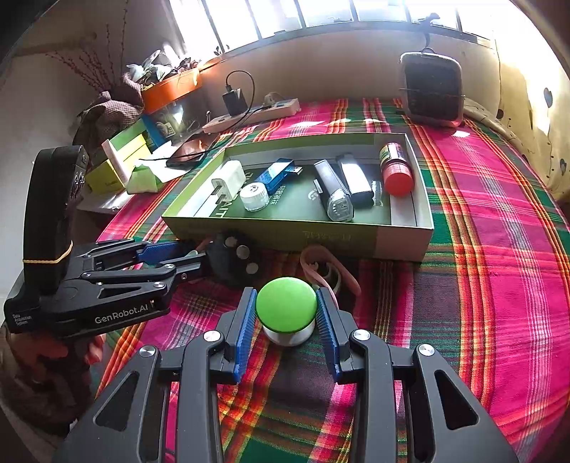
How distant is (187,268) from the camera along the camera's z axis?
5.69 inches

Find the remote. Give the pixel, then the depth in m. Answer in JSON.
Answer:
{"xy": [235, 256], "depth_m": 0.163}

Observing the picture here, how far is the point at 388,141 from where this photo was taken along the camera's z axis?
21.3 cm

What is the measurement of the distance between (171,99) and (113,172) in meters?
0.270

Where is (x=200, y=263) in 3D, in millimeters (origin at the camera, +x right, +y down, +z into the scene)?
(-64, 24, 156)

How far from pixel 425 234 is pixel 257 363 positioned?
0.134 meters

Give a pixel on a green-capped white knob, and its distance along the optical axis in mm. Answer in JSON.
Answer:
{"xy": [286, 306], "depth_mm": 110}

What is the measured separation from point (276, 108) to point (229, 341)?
1.597 ft

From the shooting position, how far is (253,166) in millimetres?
295

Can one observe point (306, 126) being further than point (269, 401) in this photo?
Yes

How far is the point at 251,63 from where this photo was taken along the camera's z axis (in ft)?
1.674

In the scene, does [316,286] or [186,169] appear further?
[186,169]

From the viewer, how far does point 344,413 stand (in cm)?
8.6

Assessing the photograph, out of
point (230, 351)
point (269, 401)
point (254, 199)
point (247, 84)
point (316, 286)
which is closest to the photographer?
point (230, 351)

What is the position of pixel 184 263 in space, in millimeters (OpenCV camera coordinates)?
(-74, 23, 148)

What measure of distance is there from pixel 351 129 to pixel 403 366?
1.135 ft

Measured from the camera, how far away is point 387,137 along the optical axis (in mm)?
211

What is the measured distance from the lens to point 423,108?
276 millimetres

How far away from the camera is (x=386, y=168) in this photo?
179 mm

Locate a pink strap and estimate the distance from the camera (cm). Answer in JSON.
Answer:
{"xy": [321, 263], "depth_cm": 15.5}
